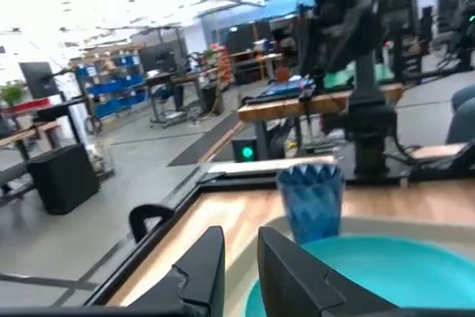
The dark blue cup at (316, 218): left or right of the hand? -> Right
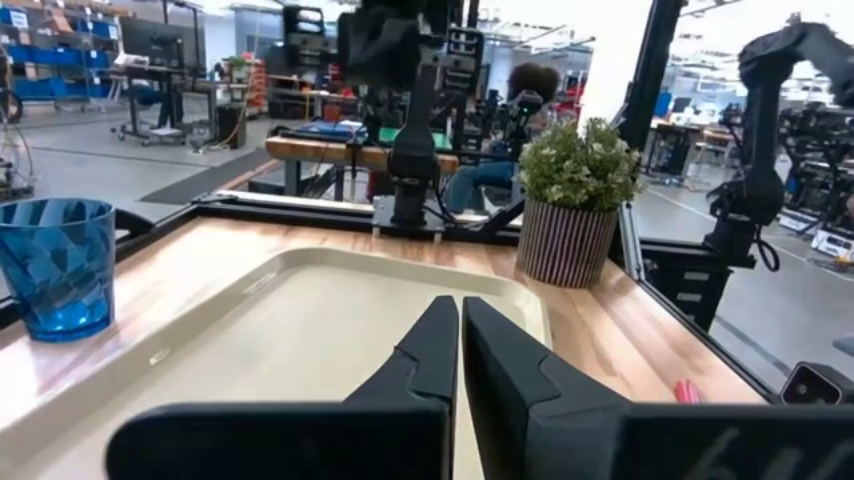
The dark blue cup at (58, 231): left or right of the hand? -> Left
